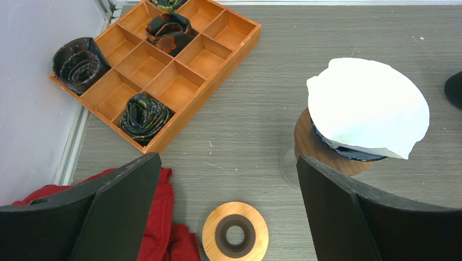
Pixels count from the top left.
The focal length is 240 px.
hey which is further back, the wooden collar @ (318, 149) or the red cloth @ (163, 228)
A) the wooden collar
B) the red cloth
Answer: B
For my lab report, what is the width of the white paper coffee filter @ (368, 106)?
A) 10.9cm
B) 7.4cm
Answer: A
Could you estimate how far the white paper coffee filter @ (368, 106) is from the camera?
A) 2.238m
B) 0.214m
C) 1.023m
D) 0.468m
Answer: B
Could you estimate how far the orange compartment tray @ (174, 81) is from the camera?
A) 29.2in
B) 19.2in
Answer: B
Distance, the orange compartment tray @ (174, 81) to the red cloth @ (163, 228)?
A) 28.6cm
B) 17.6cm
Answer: A
